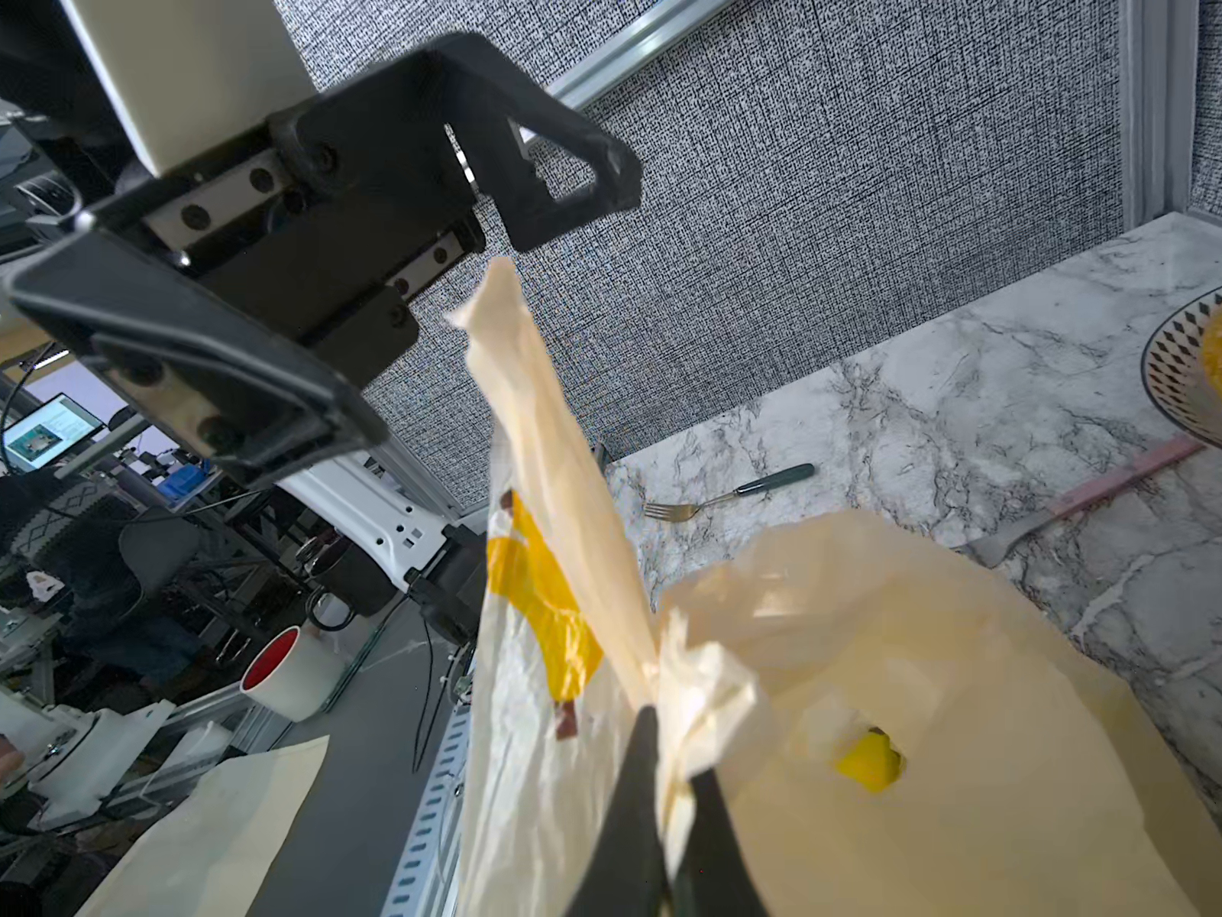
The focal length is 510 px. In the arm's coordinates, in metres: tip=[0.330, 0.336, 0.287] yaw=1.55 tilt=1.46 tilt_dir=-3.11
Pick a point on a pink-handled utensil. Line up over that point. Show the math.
Pink-handled utensil: pixel (1097, 491)
Where the gripper would land: (671, 738)
Error right in the image ≈ 0.215 m
Error up in the image ≈ 0.242 m
Image right, in the arm's axes = (cos(yaw), sin(yaw)) = (cos(1.55), sin(1.55)) = (0.021, 1.000)
Image up, in the arm's axes = (-sin(yaw), cos(yaw)) = (-1.000, 0.021)
Move = error right · image right + error up · image up = 0.215 · (0.021, 1.000) + 0.242 · (-1.000, 0.021) = (-0.237, 0.220) m
New position = tip + move = (0.330, 0.336) + (-0.237, 0.220) = (0.093, 0.556) m
Distance to move = √((-0.237)² + 0.220²) = 0.323 m
Lined up to begin with (within 0.02 m)? 0.323 ≥ 0.02, so no
